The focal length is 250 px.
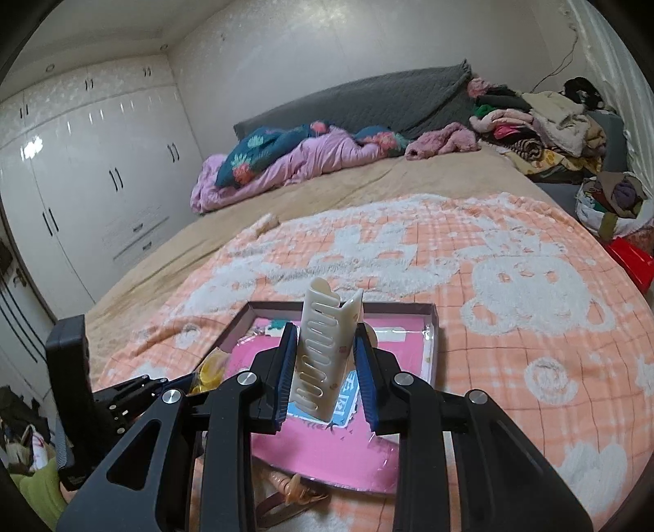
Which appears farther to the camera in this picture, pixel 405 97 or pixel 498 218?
pixel 405 97

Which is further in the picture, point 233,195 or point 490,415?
point 233,195

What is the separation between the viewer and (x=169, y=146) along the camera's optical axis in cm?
213.4

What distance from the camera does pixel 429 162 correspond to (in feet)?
3.46

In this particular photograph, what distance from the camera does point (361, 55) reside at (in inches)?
59.18

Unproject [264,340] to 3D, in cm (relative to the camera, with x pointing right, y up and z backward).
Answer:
(-9.5, -11.2, -37.5)

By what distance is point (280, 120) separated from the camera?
191.8cm

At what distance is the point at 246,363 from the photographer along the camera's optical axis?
34.1 centimetres

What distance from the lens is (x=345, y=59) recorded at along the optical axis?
1.57 m

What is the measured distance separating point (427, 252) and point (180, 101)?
327.7cm

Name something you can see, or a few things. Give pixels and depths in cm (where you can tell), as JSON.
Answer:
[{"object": "blanket", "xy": [510, 295], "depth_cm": 29.2}, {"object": "wardrobe", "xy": [94, 180]}]

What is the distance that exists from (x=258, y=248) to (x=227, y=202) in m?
1.03

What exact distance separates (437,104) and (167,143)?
2664 mm

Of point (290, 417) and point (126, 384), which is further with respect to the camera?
point (290, 417)

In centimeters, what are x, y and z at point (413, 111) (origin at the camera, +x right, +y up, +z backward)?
(65.5, 116.7, -151.4)

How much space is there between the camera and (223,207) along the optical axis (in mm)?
1569

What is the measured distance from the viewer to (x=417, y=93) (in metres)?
1.44

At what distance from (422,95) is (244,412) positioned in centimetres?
205.1
